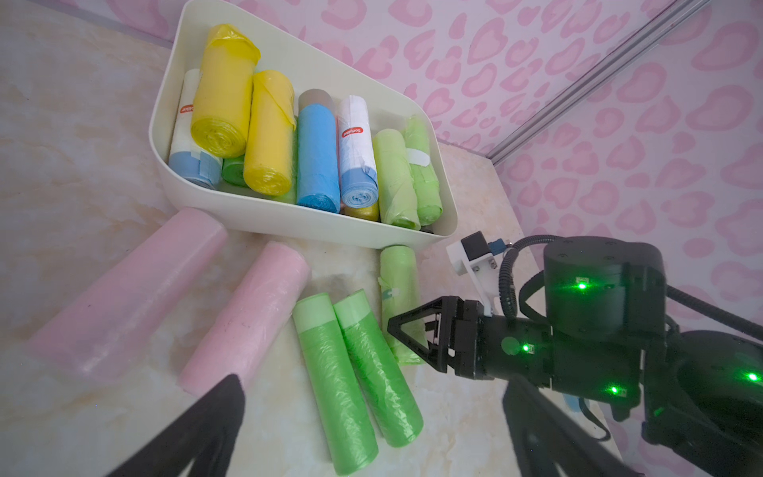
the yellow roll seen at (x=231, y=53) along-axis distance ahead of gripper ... 0.262 meters
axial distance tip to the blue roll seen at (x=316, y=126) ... 0.261 meters
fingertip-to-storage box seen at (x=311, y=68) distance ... 0.416 meters
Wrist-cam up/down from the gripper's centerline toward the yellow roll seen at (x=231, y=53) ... up
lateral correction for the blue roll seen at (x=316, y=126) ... left 0.064 meters
